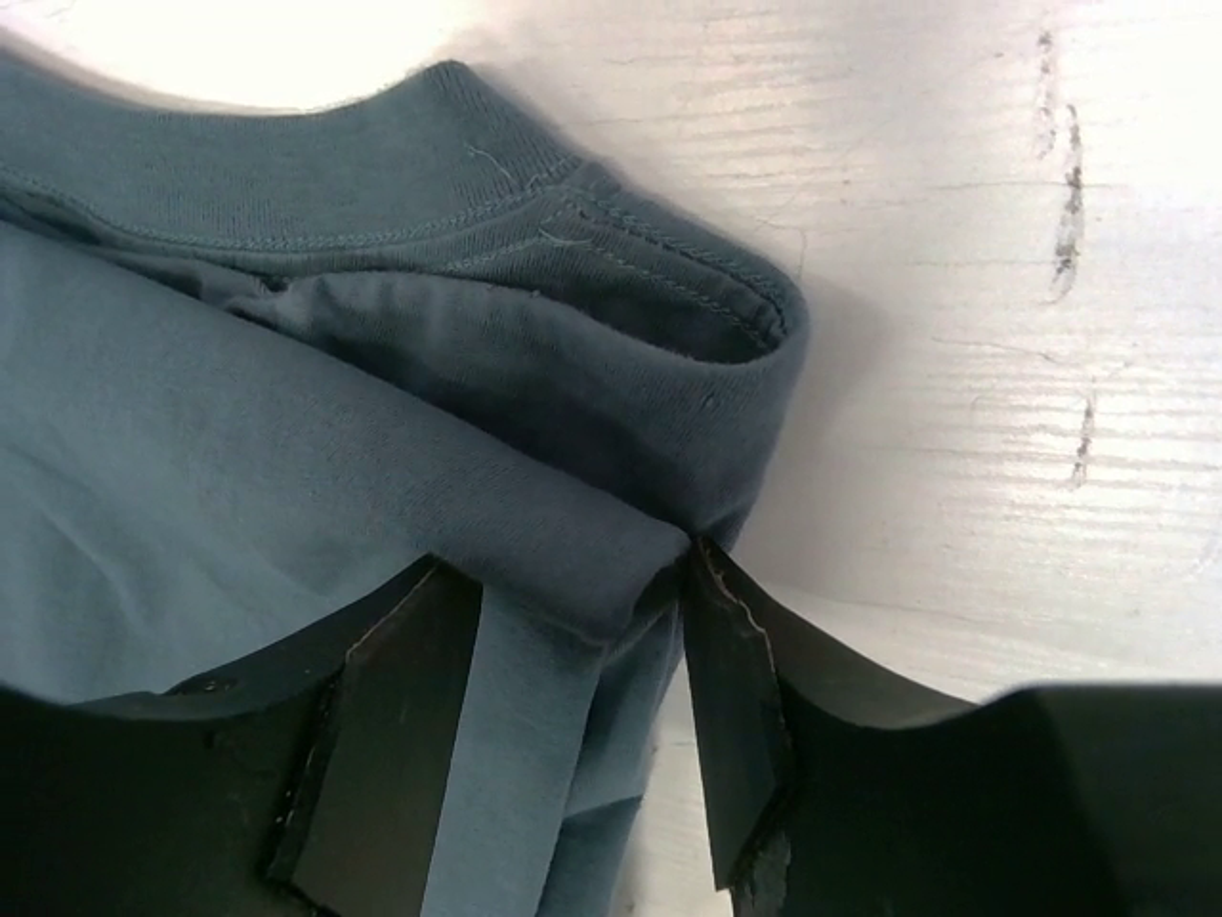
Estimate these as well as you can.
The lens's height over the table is 12.4 cm.
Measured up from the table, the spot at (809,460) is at 0.0 cm.
